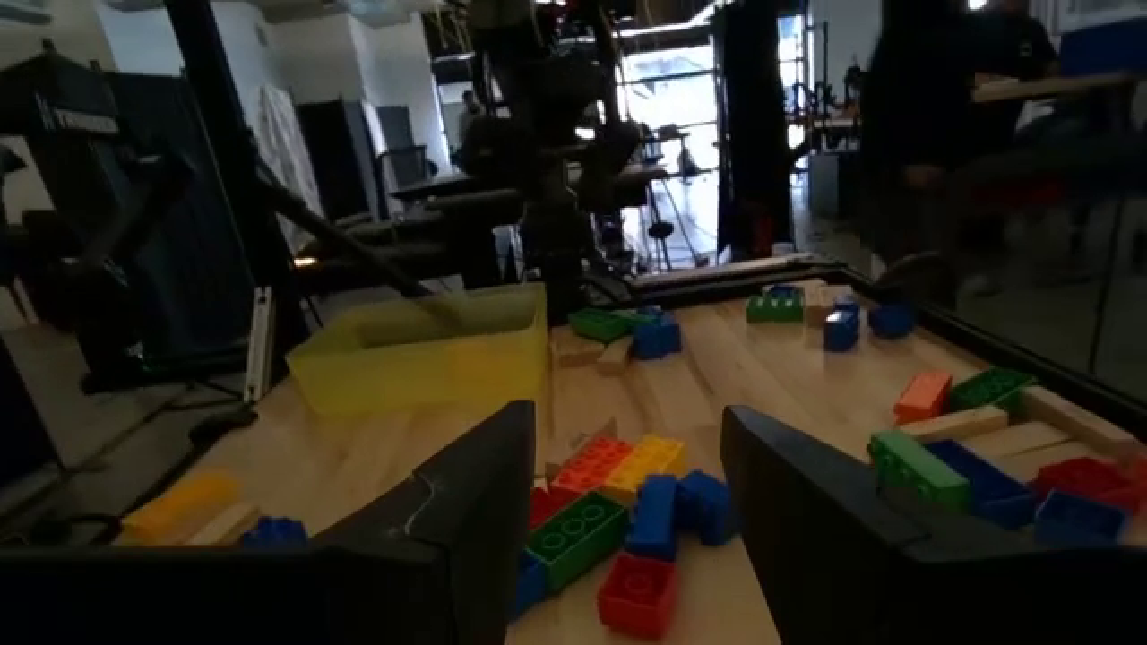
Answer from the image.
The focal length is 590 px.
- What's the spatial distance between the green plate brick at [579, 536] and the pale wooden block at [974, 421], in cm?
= 27.3
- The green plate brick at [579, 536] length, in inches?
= 2.3
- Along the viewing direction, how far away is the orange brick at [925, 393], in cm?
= 41.3
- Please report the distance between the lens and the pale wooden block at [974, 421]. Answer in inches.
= 15.2
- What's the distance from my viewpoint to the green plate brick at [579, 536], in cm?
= 33.5
